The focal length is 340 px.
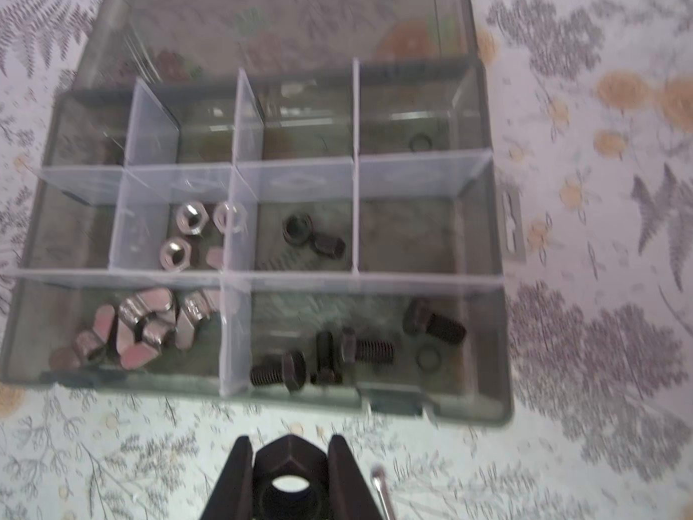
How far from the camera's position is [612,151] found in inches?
10.34

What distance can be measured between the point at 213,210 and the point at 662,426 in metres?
0.308

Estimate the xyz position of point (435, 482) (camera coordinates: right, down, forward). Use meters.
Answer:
(0.052, 0.126, 0.213)

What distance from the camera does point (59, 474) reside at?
207 millimetres

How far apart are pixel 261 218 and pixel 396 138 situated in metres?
0.116

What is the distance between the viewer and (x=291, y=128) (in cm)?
26.6

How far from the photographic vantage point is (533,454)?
8.58 inches

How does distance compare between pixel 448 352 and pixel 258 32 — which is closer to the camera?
pixel 448 352

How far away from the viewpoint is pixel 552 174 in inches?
10.18

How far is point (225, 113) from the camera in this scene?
0.845 feet

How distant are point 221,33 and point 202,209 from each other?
0.164 m

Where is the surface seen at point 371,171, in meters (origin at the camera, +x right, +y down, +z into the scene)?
(0.013, -0.050, 0.212)

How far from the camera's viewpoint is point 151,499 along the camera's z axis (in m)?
0.206

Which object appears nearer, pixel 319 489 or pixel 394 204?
pixel 319 489

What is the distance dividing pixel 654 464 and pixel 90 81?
1.611ft

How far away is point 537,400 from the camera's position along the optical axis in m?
0.225

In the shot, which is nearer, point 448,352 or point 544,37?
point 448,352

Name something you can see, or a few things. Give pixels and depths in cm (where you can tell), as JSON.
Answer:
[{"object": "black hex nut", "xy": [287, 487]}, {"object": "box", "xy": [497, 336]}, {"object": "thin silver screw", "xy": [383, 492]}, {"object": "desk", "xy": [597, 440], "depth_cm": 22.0}]
